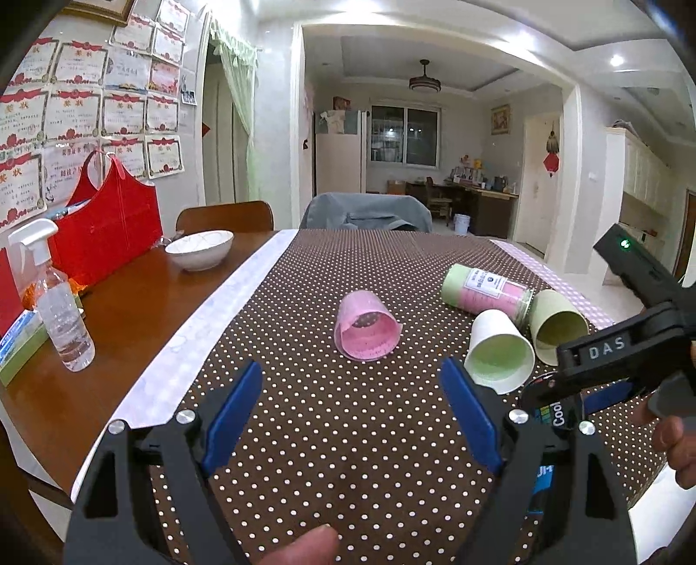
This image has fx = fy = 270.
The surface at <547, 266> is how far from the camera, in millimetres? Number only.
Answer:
2792
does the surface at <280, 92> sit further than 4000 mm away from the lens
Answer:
no
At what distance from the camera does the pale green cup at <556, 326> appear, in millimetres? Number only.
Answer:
298
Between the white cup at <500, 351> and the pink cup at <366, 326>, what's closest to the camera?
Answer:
white cup
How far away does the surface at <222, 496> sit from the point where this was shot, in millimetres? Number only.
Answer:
139
